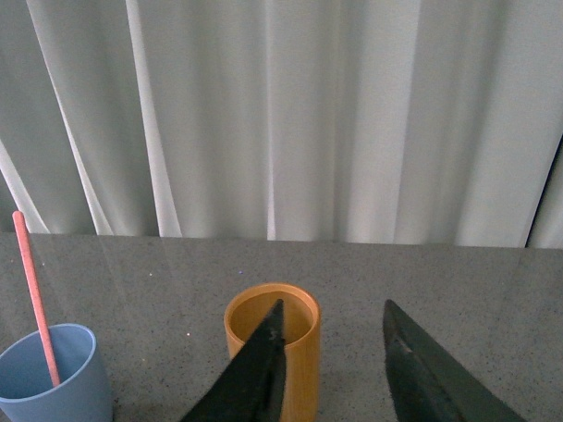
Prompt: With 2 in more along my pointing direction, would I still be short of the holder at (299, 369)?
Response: yes

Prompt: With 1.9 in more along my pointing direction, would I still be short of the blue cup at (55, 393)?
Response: yes

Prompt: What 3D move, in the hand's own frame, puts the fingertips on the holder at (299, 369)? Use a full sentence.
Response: The TCP reaches the holder at (299, 369) after a tool-frame translation of 0.2 in left, 7.1 in down and 4.9 in forward.

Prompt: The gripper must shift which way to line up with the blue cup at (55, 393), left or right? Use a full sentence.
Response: To bring the tool in line with the blue cup at (55, 393), nudge it left.

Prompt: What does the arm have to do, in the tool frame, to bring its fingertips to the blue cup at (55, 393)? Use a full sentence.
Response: Measured from the fingertips in the tool frame, the blue cup at (55, 393) lies 7.7 in left, 7.2 in down and 4.1 in forward.

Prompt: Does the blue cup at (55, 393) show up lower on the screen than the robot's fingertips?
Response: Yes.

